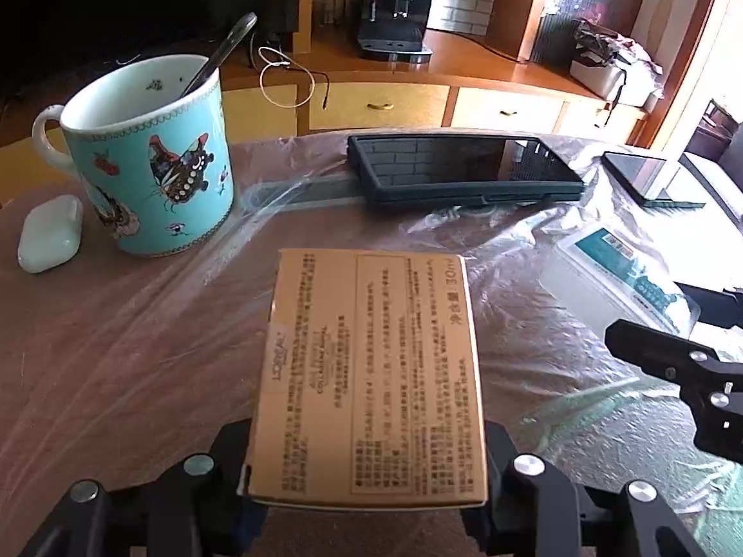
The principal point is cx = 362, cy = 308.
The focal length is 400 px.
Give the turquoise butterfly mug's coordinates in the camera frame, in inches, with axes x right, y down, z forward.
Answer:
(-3.5, -2.3, 5.6)
I need the 3D location of the phone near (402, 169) in the camera's coordinate frame (x right, y down, z forward). What is it in inches?
Answer:
(1.0, -3.0, 8.9)
